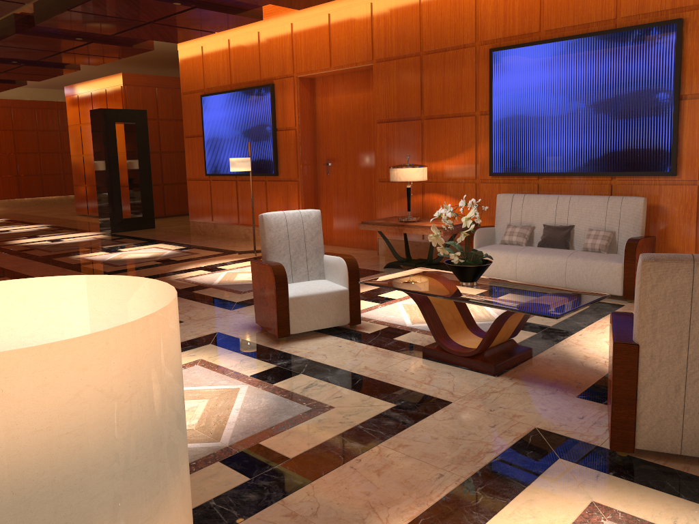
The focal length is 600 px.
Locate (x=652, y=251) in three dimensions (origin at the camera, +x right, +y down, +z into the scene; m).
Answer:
(2.88, 0.13, 5.76)

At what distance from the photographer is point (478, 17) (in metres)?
7.03

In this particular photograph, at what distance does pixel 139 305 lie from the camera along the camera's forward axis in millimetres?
759

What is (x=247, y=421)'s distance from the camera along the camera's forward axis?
3276 millimetres

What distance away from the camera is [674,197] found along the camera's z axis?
5845 mm

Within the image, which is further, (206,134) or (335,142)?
(206,134)

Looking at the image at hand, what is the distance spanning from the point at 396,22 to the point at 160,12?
300 cm

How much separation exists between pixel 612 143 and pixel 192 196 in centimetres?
787

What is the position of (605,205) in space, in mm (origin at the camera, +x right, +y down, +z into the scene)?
(2553, -320, 6025)

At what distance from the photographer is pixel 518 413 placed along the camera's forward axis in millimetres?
3285

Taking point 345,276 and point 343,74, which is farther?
point 343,74

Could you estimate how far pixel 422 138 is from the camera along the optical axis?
307 inches

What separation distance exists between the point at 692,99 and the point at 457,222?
2.64 m

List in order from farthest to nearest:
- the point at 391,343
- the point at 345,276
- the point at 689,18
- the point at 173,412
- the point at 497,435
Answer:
the point at 689,18
the point at 345,276
the point at 391,343
the point at 497,435
the point at 173,412

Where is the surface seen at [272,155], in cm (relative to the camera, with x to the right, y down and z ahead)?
(-125, -132, 975)

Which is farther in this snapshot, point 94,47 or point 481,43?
point 94,47

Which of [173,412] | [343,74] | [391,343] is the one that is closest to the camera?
[173,412]

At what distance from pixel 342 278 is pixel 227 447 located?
2138mm

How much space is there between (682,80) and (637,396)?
415cm

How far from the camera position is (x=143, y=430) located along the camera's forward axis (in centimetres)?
56

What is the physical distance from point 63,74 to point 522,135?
10.0 meters

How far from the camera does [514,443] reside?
2.95 meters

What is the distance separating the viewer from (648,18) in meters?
5.83
